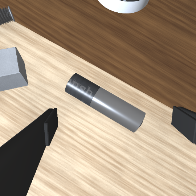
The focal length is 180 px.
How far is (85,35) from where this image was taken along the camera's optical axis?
7.01 inches

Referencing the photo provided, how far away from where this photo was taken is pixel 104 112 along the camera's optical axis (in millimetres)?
138

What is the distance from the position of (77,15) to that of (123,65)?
7.4cm

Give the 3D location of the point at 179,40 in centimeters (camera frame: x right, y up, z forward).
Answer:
(8.5, 6.1, 18.7)

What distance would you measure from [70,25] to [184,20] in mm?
126

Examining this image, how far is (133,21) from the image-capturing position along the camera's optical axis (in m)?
0.190

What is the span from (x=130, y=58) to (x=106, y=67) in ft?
0.087

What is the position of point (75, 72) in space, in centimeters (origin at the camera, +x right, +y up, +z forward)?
(-2.1, 2.4, 16.2)

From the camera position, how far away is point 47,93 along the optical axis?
152 mm

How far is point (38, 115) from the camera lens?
5.69 inches

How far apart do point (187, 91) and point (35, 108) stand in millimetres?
138

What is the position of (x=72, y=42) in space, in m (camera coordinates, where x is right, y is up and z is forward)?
(-0.025, 0.054, 0.173)

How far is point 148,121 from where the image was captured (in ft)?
0.498

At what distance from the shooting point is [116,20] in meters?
0.189

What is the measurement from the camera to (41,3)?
187 millimetres

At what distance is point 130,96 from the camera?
0.158 meters

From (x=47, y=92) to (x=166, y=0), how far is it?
17.3 cm
